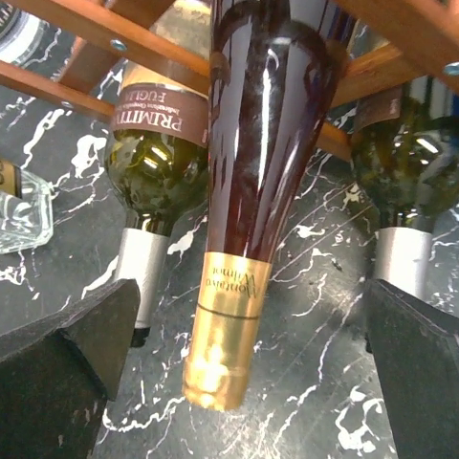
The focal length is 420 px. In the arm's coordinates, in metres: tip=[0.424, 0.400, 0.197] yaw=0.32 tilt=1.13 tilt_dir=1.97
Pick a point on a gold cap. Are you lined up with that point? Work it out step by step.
Gold cap: pixel (225, 335)
Going straight down, the gripper lands at: (260, 294)
Gap right in the image ~ -0.014 m
Gap up in the image ~ -0.016 m
Image right, in the arm's axes = (cos(yaw), sin(yaw)) = (cos(0.32), sin(0.32)) = (0.949, 0.315)
Image up, in the arm's axes = (-sin(yaw), cos(yaw)) = (-0.315, 0.949)
Move = gap right * image right + gap up * image up = -0.014 * (0.949, 0.315) + (-0.016) * (-0.315, 0.949) = (-0.008, -0.020) m
New position = tip + move = (0.424, 0.400) + (-0.008, -0.020) = (0.416, 0.380) m
Length of the move = sqrt((-0.008)**2 + (-0.020)**2) = 0.022 m
Lined up (within 0.02 m)? 0.022 >= 0.02, so no
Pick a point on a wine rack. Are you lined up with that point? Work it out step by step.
Wine rack: pixel (444, 38)
Going straight down, the gripper lands at: (260, 294)
Gap right in the image ~ 0.076 m
Gap up in the image ~ 0.089 m
Image right, in the arm's axes = (cos(yaw), sin(yaw)) = (cos(0.32), sin(0.32)) = (0.949, 0.315)
Image up, in the arm's axes = (-sin(yaw), cos(yaw)) = (-0.315, 0.949)
Move = gap right * image right + gap up * image up = 0.076 * (0.949, 0.315) + 0.089 * (-0.315, 0.949) = (0.044, 0.108) m
New position = tip + move = (0.424, 0.400) + (0.044, 0.108) = (0.468, 0.508) m
Length of the move = sqrt(0.044**2 + 0.108**2) = 0.117 m
Lined up (within 0.02 m)? 0.117 >= 0.02, so no
